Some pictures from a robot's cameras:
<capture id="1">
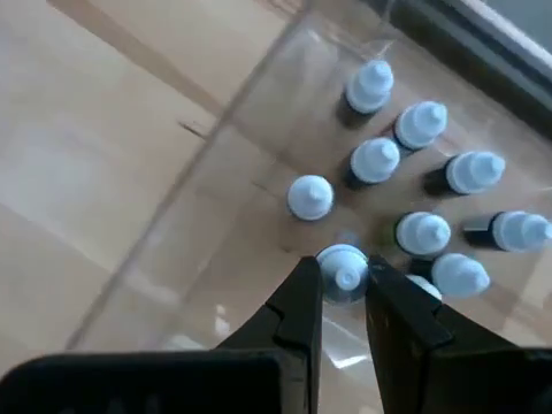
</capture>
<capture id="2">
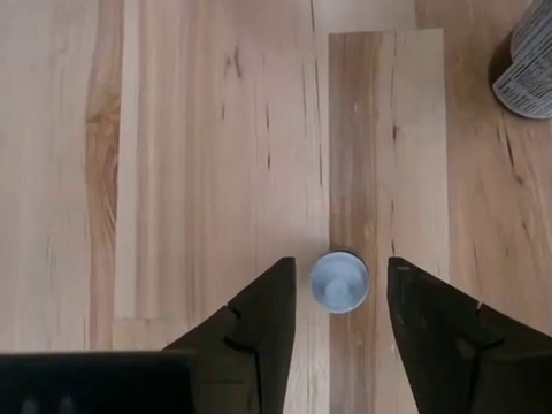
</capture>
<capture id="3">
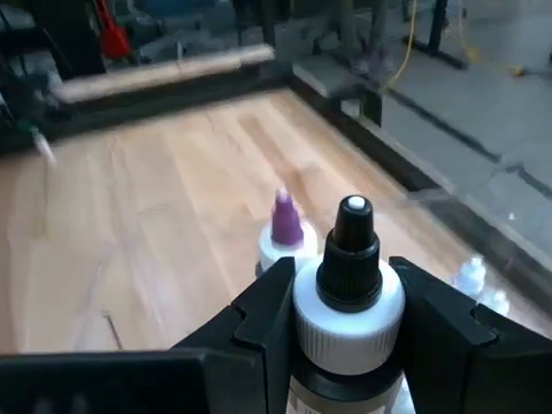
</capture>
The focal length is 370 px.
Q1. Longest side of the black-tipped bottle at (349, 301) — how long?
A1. That's around 26 mm.

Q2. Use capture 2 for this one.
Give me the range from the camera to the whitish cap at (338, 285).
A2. It's about 107 mm away.

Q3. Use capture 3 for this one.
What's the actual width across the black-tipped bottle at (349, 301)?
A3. Maybe 12 mm.

